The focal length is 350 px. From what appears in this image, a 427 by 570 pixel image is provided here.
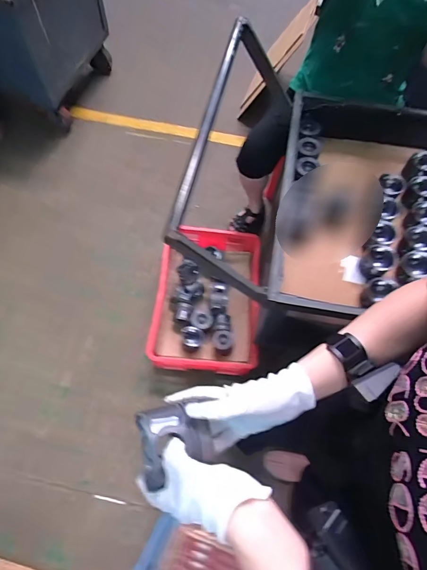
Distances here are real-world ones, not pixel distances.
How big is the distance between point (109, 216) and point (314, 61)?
111.1cm

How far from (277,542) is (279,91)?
1246 mm

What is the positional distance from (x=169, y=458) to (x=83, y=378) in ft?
3.793

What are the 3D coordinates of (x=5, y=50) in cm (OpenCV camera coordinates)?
(-87.0, -97.9, 145.8)

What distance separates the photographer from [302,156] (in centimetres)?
111.6

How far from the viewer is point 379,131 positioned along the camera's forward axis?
114.5cm

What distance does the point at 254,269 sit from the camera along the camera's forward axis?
5.287 feet

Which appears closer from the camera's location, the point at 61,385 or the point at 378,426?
the point at 378,426

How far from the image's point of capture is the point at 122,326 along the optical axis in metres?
1.491

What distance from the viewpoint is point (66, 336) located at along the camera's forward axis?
1.436m

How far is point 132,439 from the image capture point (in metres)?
1.326

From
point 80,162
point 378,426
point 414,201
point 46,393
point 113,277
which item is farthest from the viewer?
point 80,162

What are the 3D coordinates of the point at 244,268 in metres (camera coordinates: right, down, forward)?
(0.137, -0.072, 1.541)

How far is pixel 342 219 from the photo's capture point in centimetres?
108.8

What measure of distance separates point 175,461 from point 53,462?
1.145 meters

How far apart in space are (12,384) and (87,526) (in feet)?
1.923

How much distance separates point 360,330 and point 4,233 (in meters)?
1.871

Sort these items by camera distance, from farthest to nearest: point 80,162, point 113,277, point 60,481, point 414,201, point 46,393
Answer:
point 80,162 > point 113,277 > point 46,393 > point 60,481 > point 414,201

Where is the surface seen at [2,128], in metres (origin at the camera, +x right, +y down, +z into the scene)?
(-1.009, -0.749, 1.669)

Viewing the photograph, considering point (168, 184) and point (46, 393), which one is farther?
point (168, 184)

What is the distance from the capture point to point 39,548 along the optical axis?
3.759 ft

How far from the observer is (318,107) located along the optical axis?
1.131 metres

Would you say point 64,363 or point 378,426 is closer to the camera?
point 378,426
